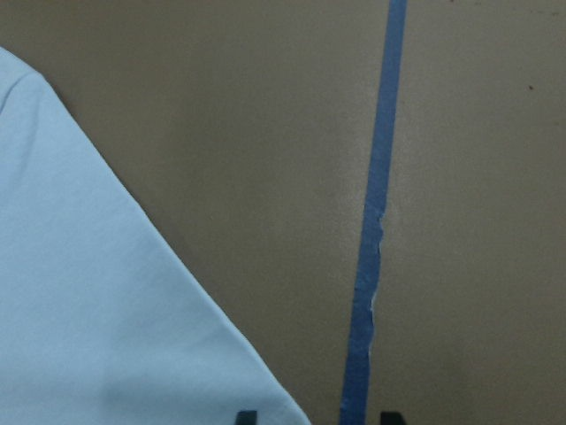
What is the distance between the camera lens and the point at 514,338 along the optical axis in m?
0.172

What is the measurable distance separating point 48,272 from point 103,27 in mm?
149

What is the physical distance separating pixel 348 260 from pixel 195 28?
16.4cm

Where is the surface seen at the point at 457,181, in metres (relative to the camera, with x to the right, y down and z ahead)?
(0.085, -0.015, 0.201)

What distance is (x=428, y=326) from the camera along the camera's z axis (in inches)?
6.85

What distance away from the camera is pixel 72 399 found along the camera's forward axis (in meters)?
0.164

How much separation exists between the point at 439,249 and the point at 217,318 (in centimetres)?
10.4

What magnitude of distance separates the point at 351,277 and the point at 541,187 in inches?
4.15

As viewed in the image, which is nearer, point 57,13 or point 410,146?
point 410,146

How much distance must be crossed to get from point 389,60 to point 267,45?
0.070 m

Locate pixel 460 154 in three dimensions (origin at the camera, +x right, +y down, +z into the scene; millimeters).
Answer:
(89, -29, 207)

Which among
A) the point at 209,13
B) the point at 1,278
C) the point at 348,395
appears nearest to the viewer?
the point at 348,395

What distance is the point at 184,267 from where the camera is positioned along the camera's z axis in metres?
0.185

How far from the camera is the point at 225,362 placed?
169 mm

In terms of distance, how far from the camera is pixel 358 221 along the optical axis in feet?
0.633

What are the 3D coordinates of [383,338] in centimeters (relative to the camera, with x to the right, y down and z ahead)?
(4.2, 5.4, 17.2)

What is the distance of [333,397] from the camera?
0.163 meters

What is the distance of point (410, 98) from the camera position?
0.220m

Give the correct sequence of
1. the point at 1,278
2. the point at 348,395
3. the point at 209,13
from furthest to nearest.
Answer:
the point at 209,13
the point at 1,278
the point at 348,395

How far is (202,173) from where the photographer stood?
204mm

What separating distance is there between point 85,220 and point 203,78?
0.098m

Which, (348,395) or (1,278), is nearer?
(348,395)

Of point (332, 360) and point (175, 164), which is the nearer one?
point (332, 360)
